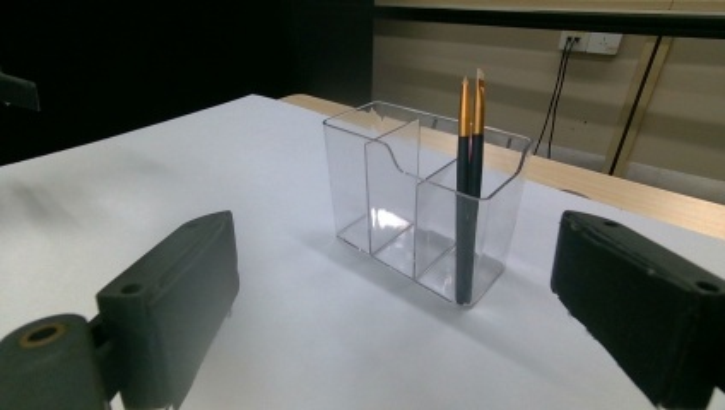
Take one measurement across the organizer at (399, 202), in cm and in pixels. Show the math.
Actual size ≈ 11.5 cm
Edges: (395, 271), (433, 115)
Size in pixels = sqrt((433 - 395)^2 + (271 - 115)^2) = 161 px
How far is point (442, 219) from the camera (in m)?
0.217
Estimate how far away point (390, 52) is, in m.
1.741
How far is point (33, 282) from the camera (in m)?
0.282
